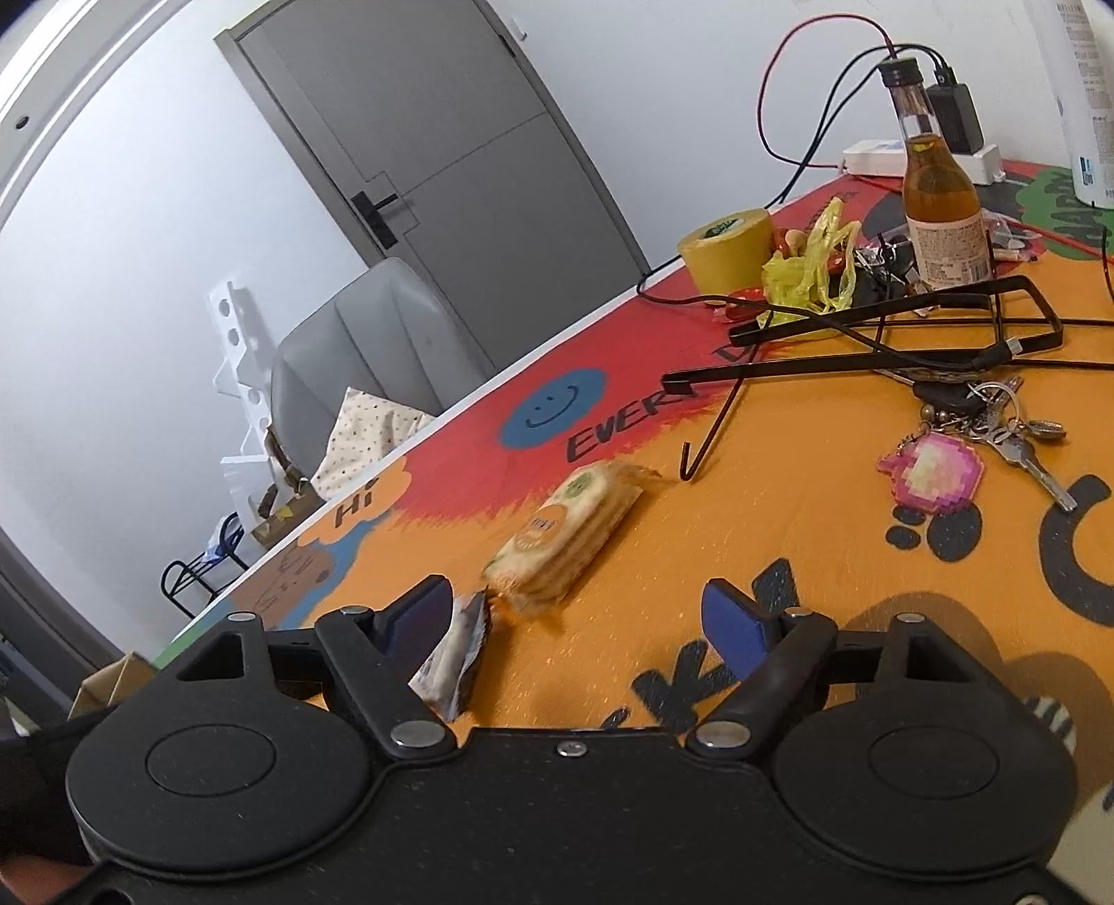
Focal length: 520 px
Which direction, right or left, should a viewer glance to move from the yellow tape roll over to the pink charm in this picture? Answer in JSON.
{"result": "right"}

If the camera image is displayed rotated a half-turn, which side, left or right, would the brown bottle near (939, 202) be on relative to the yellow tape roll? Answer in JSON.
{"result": "left"}

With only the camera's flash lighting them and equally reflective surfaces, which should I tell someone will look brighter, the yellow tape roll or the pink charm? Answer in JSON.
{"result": "the pink charm"}

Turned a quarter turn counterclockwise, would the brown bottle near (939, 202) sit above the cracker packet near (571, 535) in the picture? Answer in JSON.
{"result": "yes"}

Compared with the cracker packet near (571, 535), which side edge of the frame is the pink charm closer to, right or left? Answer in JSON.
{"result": "right"}

